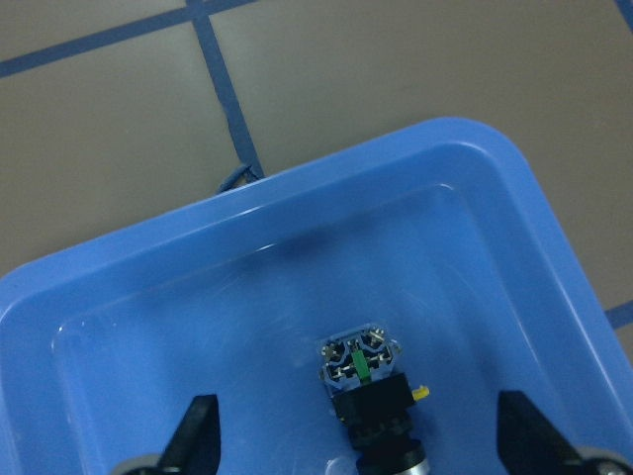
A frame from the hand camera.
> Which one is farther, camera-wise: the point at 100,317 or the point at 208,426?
the point at 100,317
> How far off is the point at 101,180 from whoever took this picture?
9.4 inches
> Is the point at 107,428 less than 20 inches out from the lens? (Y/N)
Y
